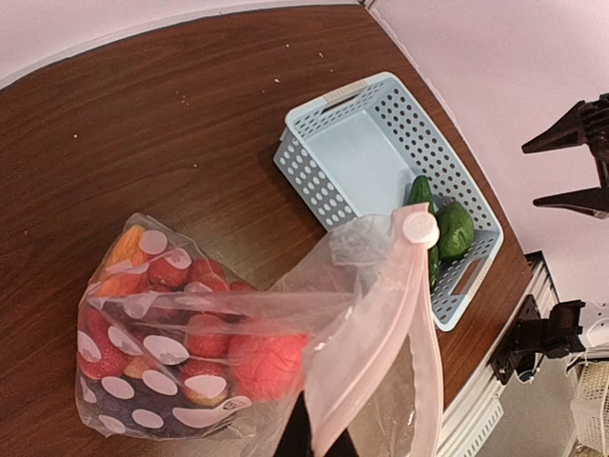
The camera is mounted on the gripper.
closest between the surface at <88, 105> and the zipper @ <419, 229>: The zipper @ <419, 229>
camera distance the surface at <216, 24> minus the surface at <71, 235>: 13.6 cm
the surface at <90, 339> camera range: 19.3 cm
the zipper @ <419, 229> distance from the surface at <71, 235>: 32.3 cm
foreground pick, the surface at <60, 414> vs the surface at <294, 92>: The surface at <60, 414>
camera range to the surface at <563, 143>: 22.6 cm
dist the surface at <294, 92> to the surface at <88, 105>: 27.9 cm
